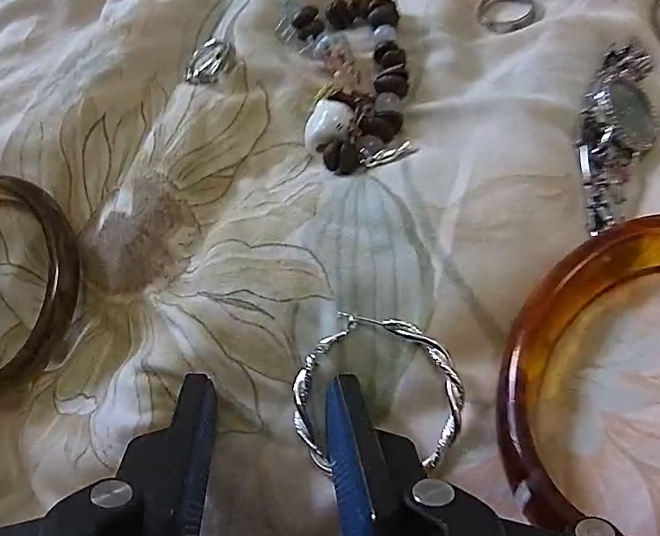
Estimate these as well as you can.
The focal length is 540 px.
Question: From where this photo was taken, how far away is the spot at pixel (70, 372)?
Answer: 13.4 cm

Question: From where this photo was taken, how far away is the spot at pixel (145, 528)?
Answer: 6.9 cm

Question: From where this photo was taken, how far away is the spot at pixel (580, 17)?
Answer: 14.9 cm

